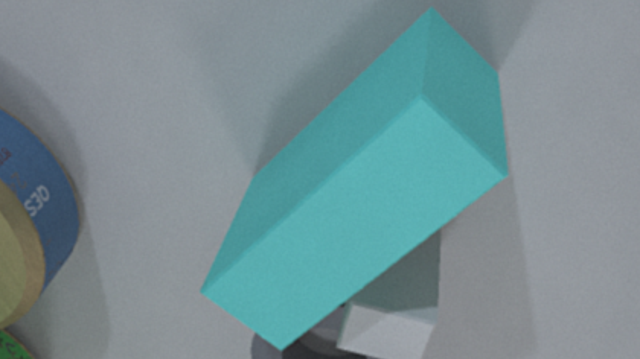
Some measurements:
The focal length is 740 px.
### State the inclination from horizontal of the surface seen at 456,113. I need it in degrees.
90

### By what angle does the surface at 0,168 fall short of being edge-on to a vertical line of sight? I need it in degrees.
1

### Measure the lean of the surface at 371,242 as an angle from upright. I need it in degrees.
90

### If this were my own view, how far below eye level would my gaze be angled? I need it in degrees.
57

